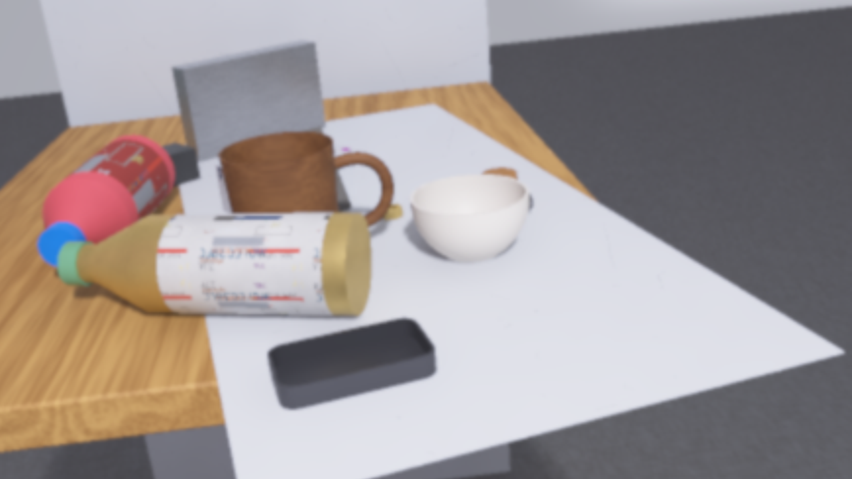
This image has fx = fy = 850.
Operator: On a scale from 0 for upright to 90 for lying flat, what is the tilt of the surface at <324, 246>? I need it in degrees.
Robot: 44 degrees
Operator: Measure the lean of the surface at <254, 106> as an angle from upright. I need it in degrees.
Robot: 0 degrees
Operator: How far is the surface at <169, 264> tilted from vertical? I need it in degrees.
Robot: 24 degrees
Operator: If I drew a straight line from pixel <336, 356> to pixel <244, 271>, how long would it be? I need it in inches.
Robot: 3.1 in
